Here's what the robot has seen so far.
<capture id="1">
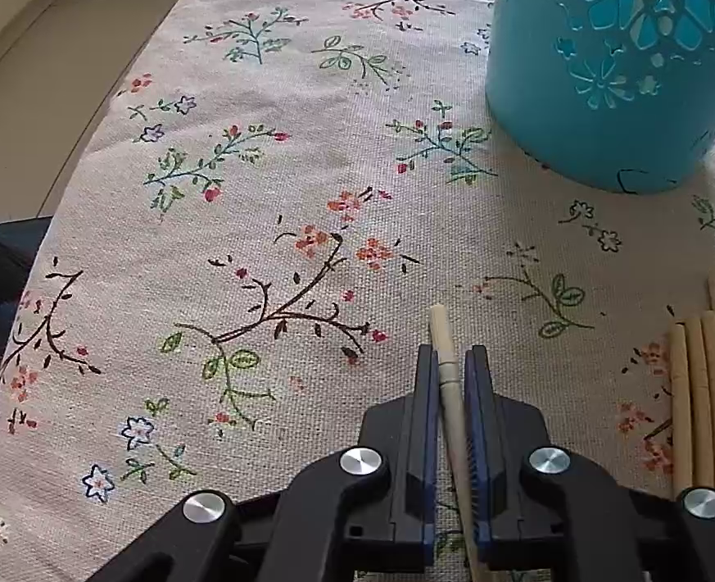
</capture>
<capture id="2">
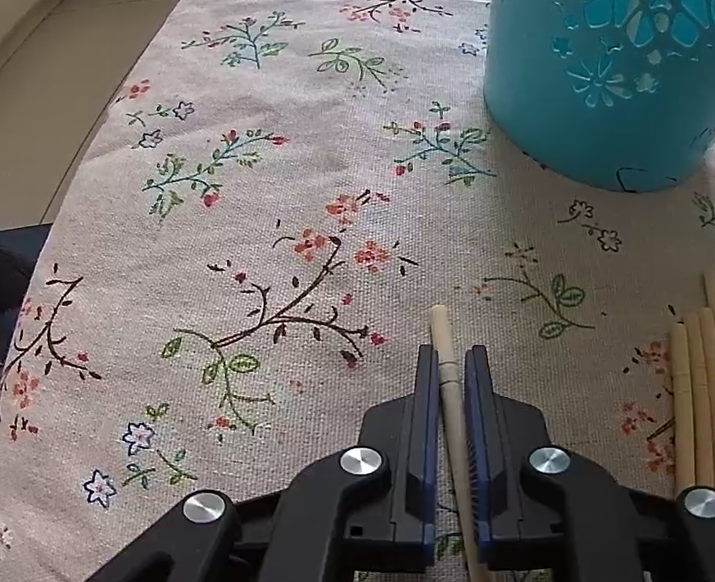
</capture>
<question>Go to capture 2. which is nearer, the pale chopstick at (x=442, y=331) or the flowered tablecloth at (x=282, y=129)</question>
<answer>The pale chopstick.</answer>
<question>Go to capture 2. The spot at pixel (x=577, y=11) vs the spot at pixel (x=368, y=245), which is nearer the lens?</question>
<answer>The spot at pixel (x=577, y=11).</answer>
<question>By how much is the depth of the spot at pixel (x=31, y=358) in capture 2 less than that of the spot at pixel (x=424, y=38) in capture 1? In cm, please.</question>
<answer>7.4 cm.</answer>
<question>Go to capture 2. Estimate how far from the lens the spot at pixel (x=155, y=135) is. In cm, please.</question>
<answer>17.8 cm.</answer>
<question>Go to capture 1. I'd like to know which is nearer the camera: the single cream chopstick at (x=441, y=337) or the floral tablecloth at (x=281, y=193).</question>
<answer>The single cream chopstick.</answer>
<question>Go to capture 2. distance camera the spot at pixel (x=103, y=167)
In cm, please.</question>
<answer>16.9 cm.</answer>
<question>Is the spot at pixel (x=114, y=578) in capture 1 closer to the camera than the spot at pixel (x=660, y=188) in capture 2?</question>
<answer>Yes.</answer>
